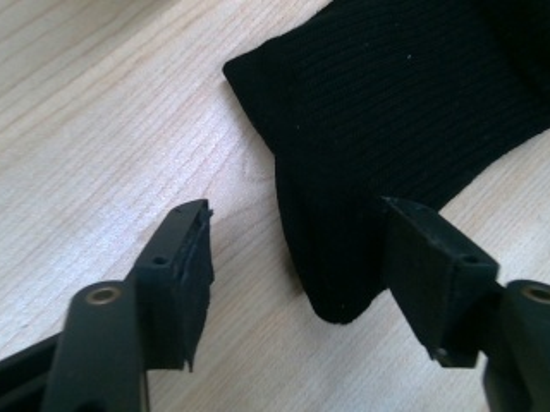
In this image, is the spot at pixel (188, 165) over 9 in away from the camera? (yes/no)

No.

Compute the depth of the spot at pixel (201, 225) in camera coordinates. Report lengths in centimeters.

9.1 cm.

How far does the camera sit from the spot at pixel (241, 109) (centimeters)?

13.7 cm.

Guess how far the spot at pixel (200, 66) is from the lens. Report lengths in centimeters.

13.7 cm.

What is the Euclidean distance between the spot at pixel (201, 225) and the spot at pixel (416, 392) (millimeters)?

100 mm.

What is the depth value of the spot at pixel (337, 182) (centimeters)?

11.0 cm.

